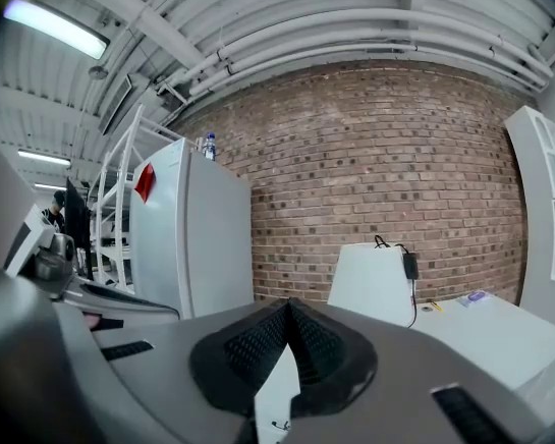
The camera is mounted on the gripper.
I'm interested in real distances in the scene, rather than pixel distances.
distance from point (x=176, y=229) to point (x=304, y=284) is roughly 30.0 inches
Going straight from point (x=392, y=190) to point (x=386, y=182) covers 2.3 inches.
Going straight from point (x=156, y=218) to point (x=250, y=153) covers 31.9 inches.
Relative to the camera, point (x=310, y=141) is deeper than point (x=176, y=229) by 17.0 inches.
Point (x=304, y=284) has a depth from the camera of 35.9 inches.
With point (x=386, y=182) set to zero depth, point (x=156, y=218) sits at -7.9 inches.
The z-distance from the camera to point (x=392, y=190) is 29.1 inches.
